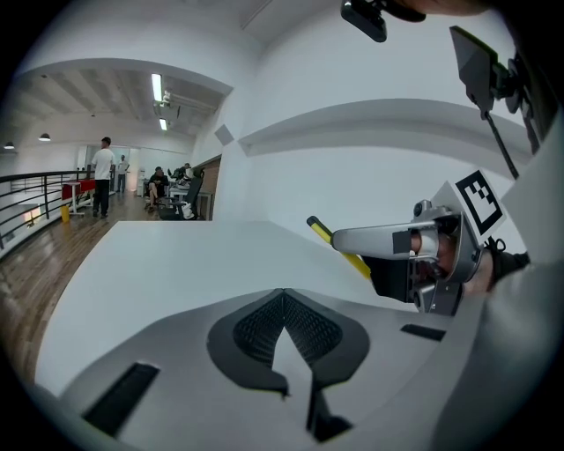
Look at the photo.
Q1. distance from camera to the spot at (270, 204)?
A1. 108.2 centimeters

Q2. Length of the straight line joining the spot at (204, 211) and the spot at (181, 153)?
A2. 361.4 centimeters

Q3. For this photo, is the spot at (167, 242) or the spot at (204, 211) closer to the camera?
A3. the spot at (167, 242)

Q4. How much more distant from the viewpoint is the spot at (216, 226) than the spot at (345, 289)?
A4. 33.5 centimeters

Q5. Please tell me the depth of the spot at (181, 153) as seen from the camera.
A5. 407.3 centimeters

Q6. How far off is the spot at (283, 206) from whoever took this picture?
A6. 97.8 centimeters

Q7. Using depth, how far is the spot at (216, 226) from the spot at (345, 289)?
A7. 69.7 centimeters

